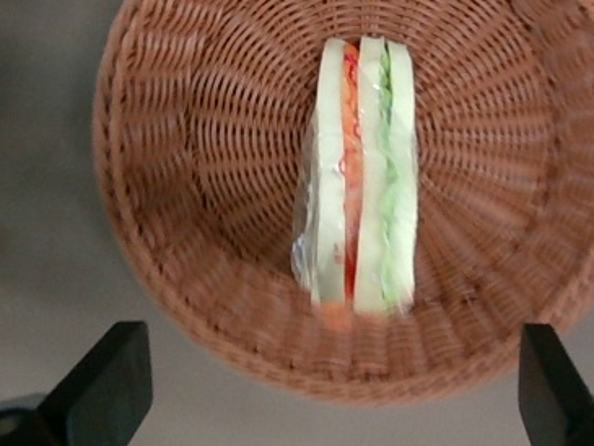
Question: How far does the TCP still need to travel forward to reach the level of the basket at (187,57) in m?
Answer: approximately 0.217 meters

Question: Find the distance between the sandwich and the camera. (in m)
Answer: approximately 0.302 meters

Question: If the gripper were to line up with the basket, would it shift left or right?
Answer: left

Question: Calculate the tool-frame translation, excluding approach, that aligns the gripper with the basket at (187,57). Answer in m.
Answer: left by 0.102 meters, up by 0.060 meters

